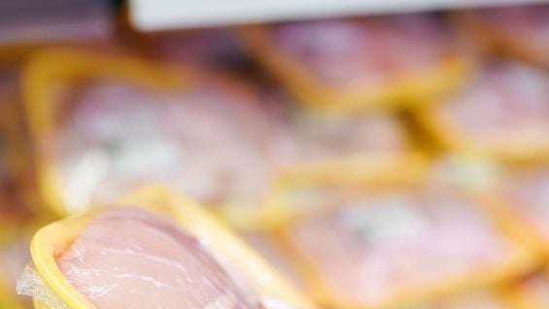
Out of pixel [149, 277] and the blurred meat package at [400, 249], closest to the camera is pixel [149, 277].
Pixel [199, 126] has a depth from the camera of 988 mm.
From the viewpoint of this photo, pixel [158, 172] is 942 mm away.
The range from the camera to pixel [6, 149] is 976 mm.
